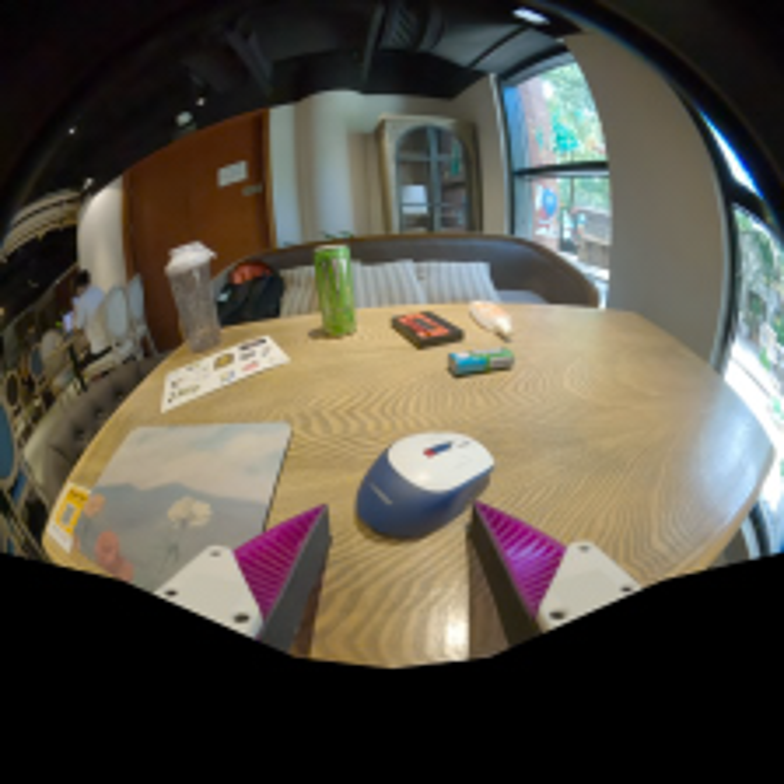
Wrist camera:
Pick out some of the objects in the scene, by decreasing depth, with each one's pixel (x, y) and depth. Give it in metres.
- wooden cabinet: [428, 162]; 2.071 m
- brown leather sofa: [516, 264]; 1.400 m
- striped pillow: [299, 285]; 1.381 m
- striped pillow: [442, 281]; 1.274 m
- black backpack: [257, 299]; 1.265 m
- striped pillow: [379, 285]; 1.254 m
- white plastic bottle: [491, 316]; 0.502 m
- black and red box: [425, 330]; 0.468 m
- green drink can: [334, 278]; 0.455 m
- white sticker sheet: [218, 369]; 0.445 m
- clear plastic cup: [190, 264]; 0.431 m
- floral mouse pad: [166, 495]; 0.218 m
- blue and white computer mouse: [418, 484]; 0.191 m

